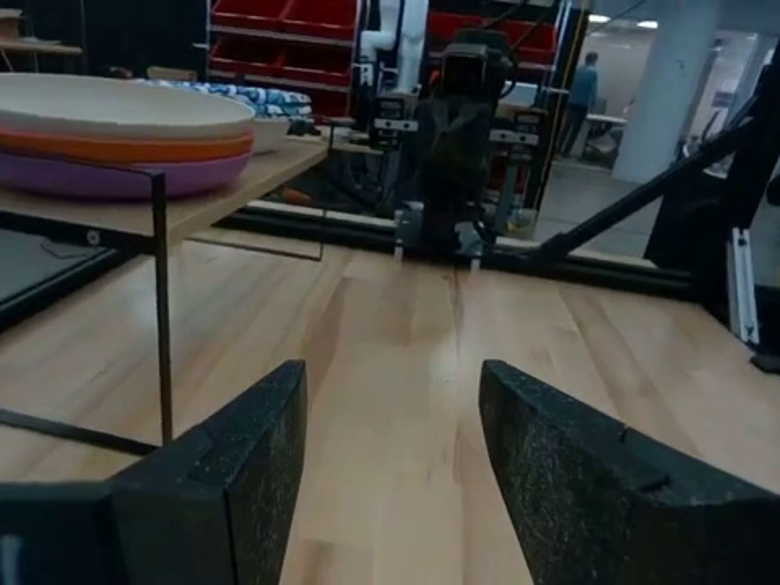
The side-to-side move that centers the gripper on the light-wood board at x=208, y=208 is 0.10 m to the left.
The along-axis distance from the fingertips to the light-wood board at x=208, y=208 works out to 0.24 m.
